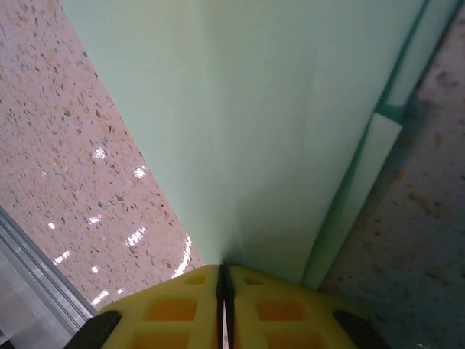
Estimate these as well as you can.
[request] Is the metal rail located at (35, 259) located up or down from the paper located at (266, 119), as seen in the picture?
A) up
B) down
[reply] B) down
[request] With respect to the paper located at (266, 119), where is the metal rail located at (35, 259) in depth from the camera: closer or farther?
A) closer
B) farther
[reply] B) farther
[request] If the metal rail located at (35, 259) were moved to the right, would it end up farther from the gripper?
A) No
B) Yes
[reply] A) No
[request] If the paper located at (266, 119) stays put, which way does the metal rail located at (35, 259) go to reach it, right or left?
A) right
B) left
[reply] A) right
